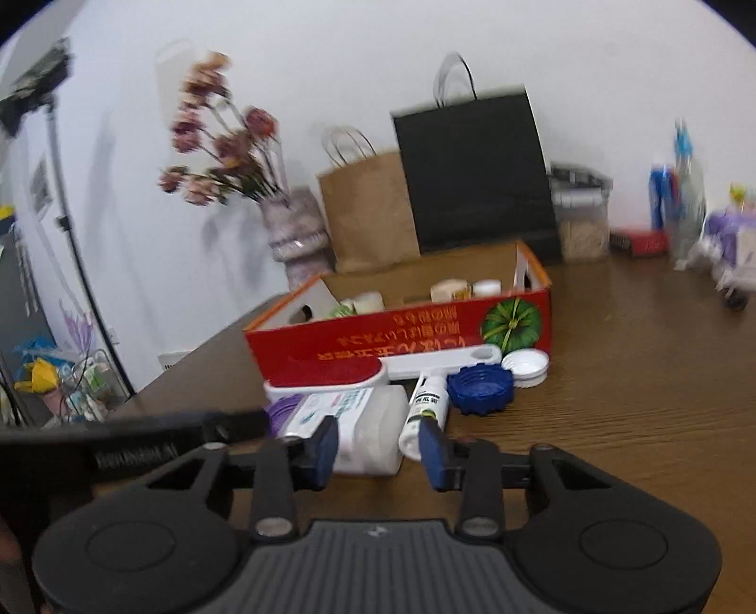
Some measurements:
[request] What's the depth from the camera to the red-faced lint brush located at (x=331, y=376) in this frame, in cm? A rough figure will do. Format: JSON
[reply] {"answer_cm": 33}
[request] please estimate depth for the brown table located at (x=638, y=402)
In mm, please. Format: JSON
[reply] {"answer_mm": 216}
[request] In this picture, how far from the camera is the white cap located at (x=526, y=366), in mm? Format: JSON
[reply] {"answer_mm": 280}
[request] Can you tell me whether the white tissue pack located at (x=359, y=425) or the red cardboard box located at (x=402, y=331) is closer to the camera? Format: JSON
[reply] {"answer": "white tissue pack"}
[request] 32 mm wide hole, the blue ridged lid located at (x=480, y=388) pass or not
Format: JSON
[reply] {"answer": false}
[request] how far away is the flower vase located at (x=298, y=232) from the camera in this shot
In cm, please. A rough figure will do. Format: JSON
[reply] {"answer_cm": 71}
